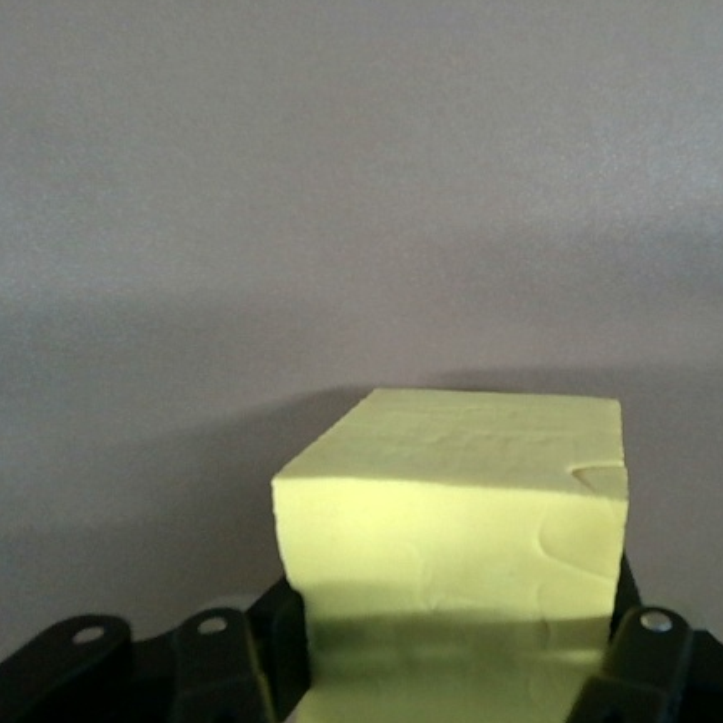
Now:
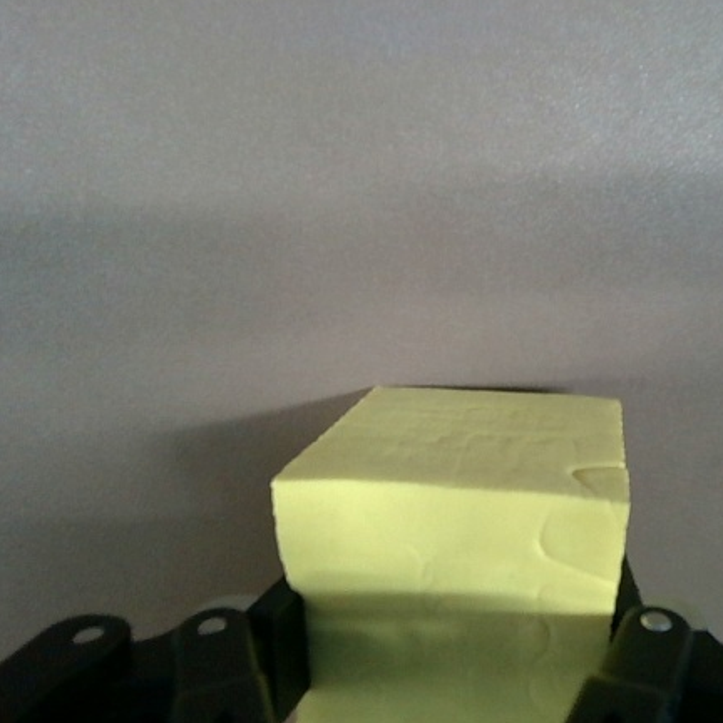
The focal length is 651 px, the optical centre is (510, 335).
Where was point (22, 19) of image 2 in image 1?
[116, 198]
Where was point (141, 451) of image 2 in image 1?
[207, 525]
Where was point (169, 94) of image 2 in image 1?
[224, 242]
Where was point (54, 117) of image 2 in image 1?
[138, 268]
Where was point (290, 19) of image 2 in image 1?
[314, 178]
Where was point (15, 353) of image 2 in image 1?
[109, 452]
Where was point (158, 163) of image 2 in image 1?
[216, 295]
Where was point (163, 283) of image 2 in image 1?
[222, 388]
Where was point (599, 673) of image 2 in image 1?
on the gripper
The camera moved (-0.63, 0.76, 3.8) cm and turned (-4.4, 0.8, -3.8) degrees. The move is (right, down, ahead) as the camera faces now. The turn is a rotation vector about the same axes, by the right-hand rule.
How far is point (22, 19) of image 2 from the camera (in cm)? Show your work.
Match in image 1: (116, 198)
Lens distortion: small
With the camera's turn undone = (116, 198) rotated by (4.4, -0.8, 3.8) degrees = (107, 116)
Disparity in y = 116 - 19 = 97 px
Pixels from centre = 116 - 335 = -219 px
Depth = (focal length × move down - pixels from centre × move ahead) / disparity = (651 × 0.76 - (-219) × 3.8) / 97 = (494.76 - (-832.2)) / 97 = 1326.96 / 97 = 13.7 cm
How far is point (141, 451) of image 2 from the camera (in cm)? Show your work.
Match in image 1: (207, 525)
Lens distortion: small
With the camera's turn undone = (207, 525) rotated by (4.4, -0.8, 3.8) degrees = (191, 453)
Disparity in x = 191 - 141 = 50 px
Pixels from centre = 191 - 510 = -319 px
Depth = (focal length × move right - pixels from centre × move ahead) / disparity = (651 × (-0.63) - (-319) × 3.8) / 50 = (-410.13 - (-1212.2)) / 50 = 802.07 / 50 = 16.0 cm
